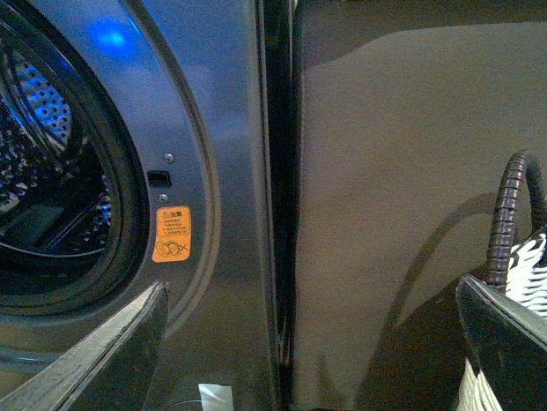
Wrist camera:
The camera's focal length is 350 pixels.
How much farther off is the washing machine at [218, 123] than point [504, 312]? Answer in mm. Answer: 184 millimeters.
Give me the range from the camera to point [52, 108]. Answer in mm. Answer: 734 millimeters.
Quick one: point [197, 347] nearer the lens than point [203, 187]? Reply YES or NO. Answer: NO.
Report the depth value at point [396, 164]. Answer in mm. Answer: 292 millimeters.
Along the viewing direction, how far away is point [242, 185]? Answer in mm. Answer: 291 millimeters.
